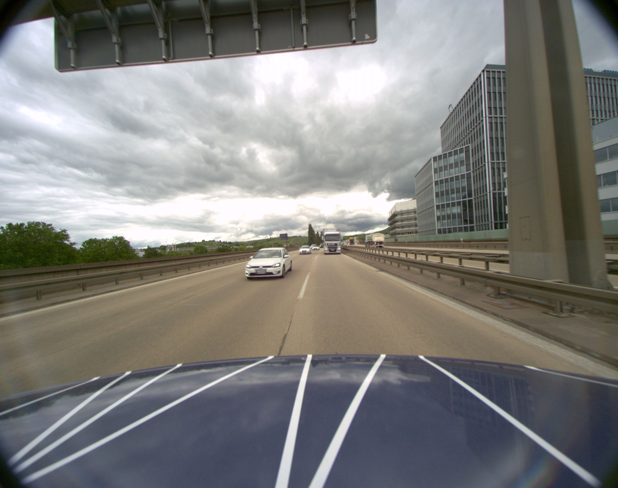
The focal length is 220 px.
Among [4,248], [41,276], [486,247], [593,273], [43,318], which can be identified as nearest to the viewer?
[593,273]

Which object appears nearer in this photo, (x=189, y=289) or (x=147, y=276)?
(x=189, y=289)

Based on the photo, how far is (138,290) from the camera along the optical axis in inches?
359

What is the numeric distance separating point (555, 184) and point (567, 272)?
66.4 inches

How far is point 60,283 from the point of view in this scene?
7.21 m

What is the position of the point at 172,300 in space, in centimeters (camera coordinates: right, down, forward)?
(-460, 179, 723)

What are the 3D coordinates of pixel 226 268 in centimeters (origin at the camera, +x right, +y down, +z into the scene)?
(-667, 173, 1729)

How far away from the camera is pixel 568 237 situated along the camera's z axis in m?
4.33

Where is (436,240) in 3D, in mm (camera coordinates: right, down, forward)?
(21852, -1014, 37519)

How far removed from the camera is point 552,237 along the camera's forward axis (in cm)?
411

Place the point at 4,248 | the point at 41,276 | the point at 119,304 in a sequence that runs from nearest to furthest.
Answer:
1. the point at 119,304
2. the point at 41,276
3. the point at 4,248

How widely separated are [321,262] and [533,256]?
14.3 metres

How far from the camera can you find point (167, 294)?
807 centimetres

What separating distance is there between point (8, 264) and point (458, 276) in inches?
3471

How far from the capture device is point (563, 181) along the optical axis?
14.3 ft

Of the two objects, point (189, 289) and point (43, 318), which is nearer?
point (43, 318)

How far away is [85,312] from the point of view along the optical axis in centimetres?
612

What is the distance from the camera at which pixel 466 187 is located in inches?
2746

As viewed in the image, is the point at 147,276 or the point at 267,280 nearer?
the point at 267,280

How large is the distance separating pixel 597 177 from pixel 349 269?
10.1 m

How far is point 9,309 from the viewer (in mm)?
6446

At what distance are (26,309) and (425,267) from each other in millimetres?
12785

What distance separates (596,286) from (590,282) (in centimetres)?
10
